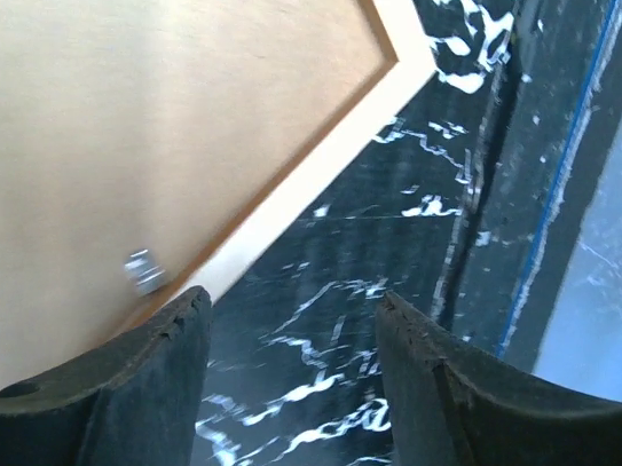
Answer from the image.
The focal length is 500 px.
Estimate how far from the lens pixel <390, 160> is. Tell me briefly. Along the camera's viewing axis, pixel <390, 160> is 230 mm out.
Pixel <311, 66> from pixel <149, 181>, distance? Tell me briefly. Pixel <311, 66> and pixel <149, 181> sit about 69 mm from each other.
From where this photo was taken, how far away is pixel <60, 162>? Tell me briefly. From the lens, pixel <60, 162> is about 140 mm away.
